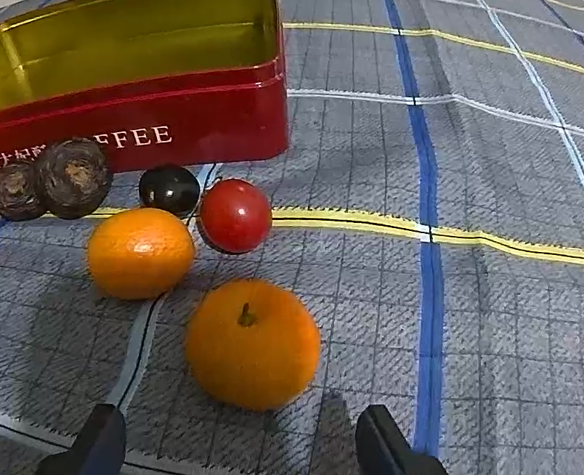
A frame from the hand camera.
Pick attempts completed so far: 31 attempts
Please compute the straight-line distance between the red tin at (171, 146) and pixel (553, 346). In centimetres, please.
It comes to 19.1 cm.

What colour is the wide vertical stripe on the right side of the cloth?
Blue.

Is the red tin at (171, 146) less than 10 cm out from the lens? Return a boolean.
false

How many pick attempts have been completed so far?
31 attempts.

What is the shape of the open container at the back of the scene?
The open container is rectangular.

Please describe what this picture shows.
The picture shows two orange citrus fruits, a small red tomato-like item, a shiny black round item and some dark brown round items beside an open tin on a checked cloth, with the dark tips of a gripper at the bottom edge.

